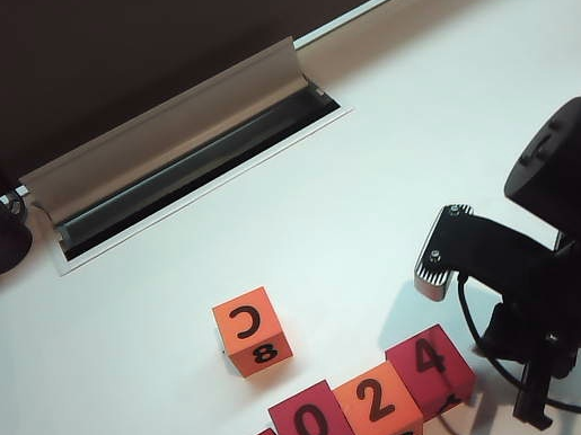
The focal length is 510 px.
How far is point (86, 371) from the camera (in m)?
0.499
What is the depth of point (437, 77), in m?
0.654
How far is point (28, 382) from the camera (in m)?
0.502
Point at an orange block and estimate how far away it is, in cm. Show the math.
Pixel: (249, 326)
Edges: (236, 298), (265, 367)
Size in the image = √((265 - 236)² + (367 - 298)²) = 75 px
True size ≈ 6.8 cm
Depth = focal length · true size / size in the image = 510 · 6.8 / 75 = 46.2 cm
